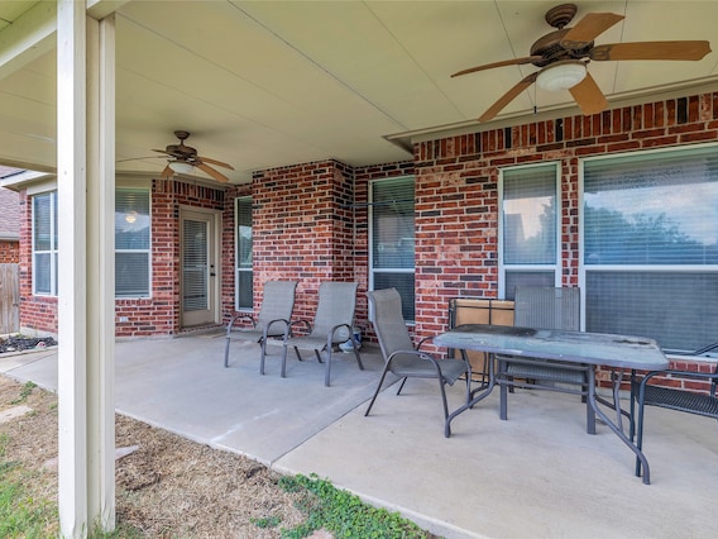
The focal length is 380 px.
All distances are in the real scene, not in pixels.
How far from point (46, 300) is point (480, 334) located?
6.67 meters

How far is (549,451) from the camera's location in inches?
92.1

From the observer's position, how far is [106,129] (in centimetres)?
161

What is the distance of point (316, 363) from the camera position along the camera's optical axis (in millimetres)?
4331

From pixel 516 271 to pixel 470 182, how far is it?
1000 millimetres

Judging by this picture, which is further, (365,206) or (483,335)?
(365,206)

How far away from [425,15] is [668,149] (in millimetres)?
2505

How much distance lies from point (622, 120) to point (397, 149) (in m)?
2.19

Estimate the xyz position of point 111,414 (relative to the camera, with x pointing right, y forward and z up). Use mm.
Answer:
(-1074, 1636, -628)

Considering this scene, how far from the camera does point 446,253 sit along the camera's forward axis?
4.08 m

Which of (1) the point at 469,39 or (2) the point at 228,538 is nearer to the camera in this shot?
(2) the point at 228,538

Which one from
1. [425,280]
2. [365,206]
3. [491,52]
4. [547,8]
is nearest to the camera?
[547,8]

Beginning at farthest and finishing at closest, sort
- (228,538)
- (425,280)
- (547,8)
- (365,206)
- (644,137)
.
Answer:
(365,206) > (425,280) > (644,137) > (547,8) > (228,538)

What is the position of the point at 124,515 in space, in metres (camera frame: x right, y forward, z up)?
(-1.10, 1.77, -1.15)

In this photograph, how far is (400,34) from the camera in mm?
2276

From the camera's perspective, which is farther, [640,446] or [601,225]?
[601,225]

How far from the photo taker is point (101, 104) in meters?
1.61

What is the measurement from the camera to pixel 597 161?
3509mm

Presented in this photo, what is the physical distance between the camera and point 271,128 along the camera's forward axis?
382 centimetres

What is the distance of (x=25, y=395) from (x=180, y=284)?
116 inches

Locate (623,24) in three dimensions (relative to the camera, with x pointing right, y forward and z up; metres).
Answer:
(1.52, 2.25, 1.40)

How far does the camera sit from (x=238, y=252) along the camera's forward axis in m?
6.62

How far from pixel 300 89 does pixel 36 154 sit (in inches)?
153
